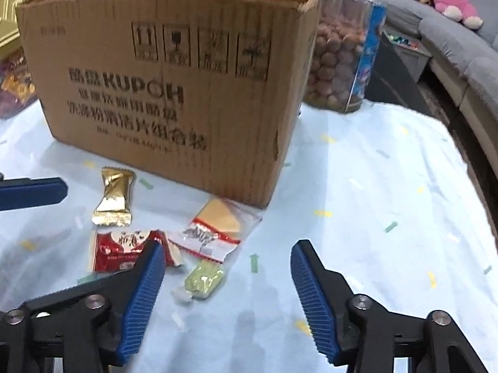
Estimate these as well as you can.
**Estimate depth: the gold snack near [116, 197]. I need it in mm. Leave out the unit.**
210

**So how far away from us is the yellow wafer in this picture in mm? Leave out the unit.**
198

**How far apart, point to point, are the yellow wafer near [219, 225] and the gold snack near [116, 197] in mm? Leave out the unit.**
82

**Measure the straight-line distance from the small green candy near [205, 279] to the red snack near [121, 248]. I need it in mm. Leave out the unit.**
57

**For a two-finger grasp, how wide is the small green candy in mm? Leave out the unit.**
20

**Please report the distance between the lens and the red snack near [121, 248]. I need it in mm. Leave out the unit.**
170

